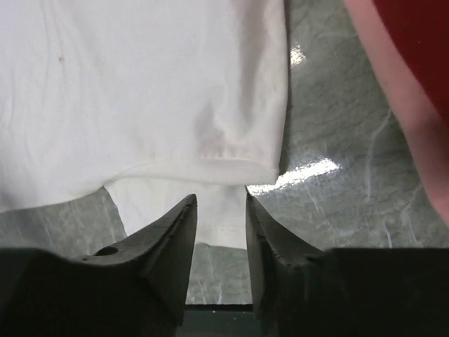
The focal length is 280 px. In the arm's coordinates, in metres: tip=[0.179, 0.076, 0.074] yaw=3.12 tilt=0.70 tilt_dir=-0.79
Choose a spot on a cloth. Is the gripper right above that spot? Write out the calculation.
Cloth: at (149, 100)
Where the gripper would land: (271, 160)
Error right in the image ~ -0.119 m
Error up in the image ~ 0.033 m
Image right, in the arm's axes = (cos(yaw), sin(yaw)) = (cos(3.12), sin(3.12)) = (-1.000, 0.022)
Image up, in the arm's axes = (-sin(yaw), cos(yaw)) = (-0.022, -1.000)
Move = error right * image right + error up * image up = -0.119 * (-1.000, 0.022) + 0.033 * (-0.022, -1.000) = (0.118, -0.036) m
Goal = tip + move = (0.179, 0.076) + (0.118, -0.036) = (0.297, 0.040) m
Length of the move = sqrt(0.118**2 + (-0.036)**2) = 0.123 m
Lined up (within 0.02 m)? 0.123 >= 0.02, so no
